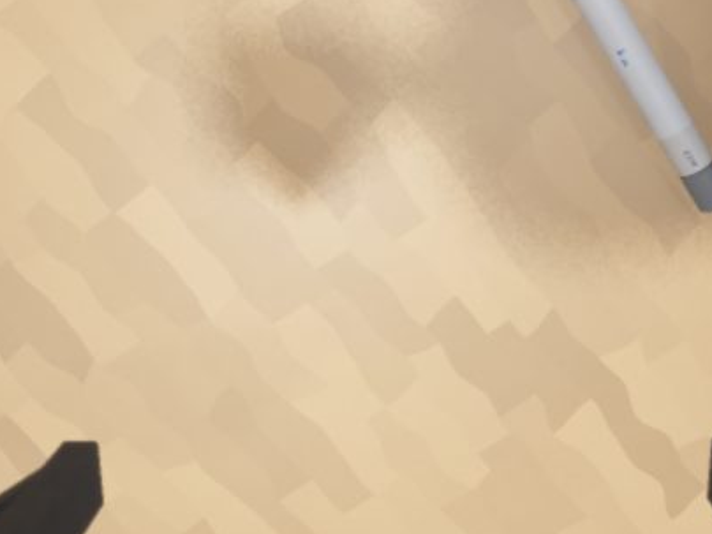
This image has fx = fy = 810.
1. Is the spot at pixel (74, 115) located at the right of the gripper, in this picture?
no
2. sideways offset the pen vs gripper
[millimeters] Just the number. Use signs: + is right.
53
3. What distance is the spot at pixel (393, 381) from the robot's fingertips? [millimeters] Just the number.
133
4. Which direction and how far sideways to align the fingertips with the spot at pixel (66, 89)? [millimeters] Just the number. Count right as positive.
-97
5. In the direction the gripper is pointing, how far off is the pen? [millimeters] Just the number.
114
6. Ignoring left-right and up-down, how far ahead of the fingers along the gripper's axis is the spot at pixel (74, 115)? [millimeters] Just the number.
125
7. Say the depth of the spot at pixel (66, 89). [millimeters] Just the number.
232
